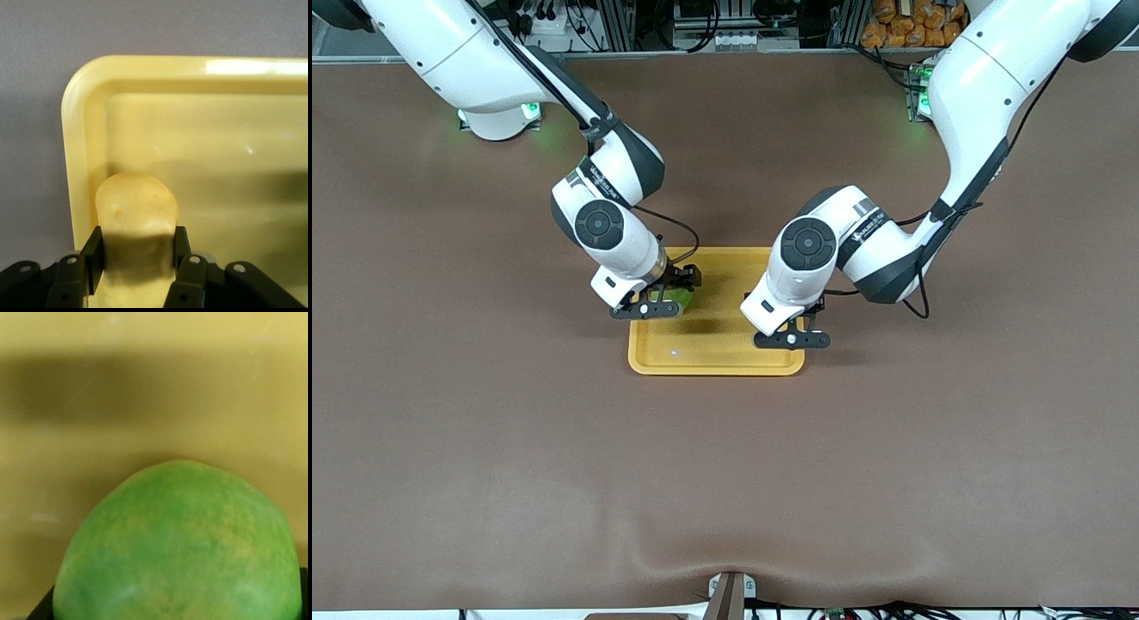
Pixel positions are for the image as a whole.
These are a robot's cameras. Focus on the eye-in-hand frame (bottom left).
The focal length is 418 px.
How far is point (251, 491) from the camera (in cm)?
13.2
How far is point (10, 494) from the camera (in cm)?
17.9
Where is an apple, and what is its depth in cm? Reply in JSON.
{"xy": [180, 575], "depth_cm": 10.4}
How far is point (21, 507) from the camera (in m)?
0.18
